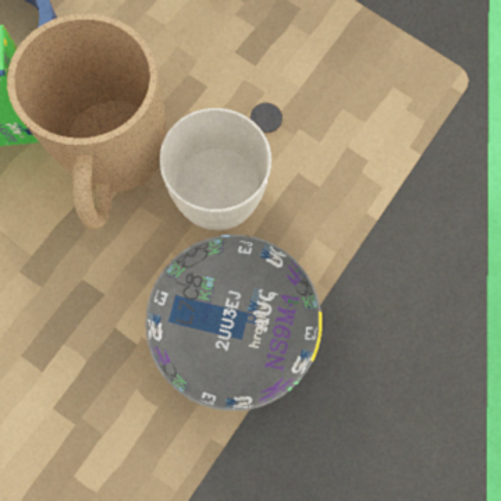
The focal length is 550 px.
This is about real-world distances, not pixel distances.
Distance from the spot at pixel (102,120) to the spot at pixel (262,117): 4 in
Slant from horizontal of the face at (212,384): 37°
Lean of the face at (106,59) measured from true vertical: 2°
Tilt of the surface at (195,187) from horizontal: 0°
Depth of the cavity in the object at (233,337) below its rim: 1 in
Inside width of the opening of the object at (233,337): 4 in
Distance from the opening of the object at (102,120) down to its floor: 3 in
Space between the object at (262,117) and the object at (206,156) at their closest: 1 in
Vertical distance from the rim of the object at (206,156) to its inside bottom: 2 in
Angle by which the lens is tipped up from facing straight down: 14°
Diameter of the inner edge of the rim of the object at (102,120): 3 in
